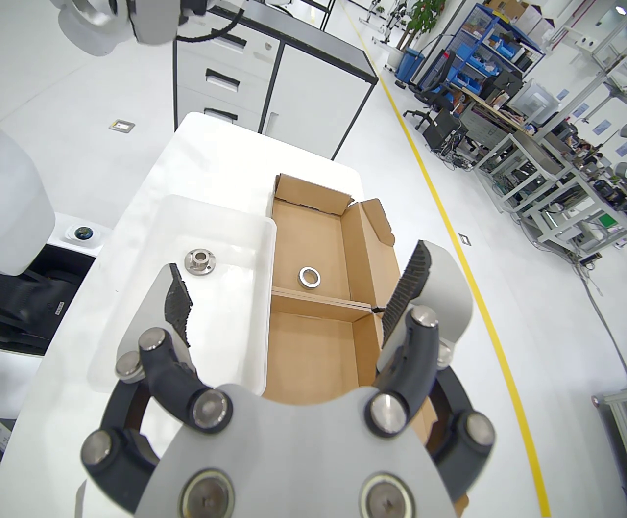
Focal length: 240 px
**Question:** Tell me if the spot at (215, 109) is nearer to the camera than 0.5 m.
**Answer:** No

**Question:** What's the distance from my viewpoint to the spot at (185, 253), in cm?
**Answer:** Its depth is about 45.4 cm.

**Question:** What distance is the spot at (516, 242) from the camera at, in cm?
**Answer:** Close to 264.9 cm.

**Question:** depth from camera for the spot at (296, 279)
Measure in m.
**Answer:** 0.510 m or so.

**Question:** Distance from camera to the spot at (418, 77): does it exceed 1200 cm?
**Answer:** No

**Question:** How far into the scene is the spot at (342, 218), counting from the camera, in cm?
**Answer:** Maybe 67.0 cm.

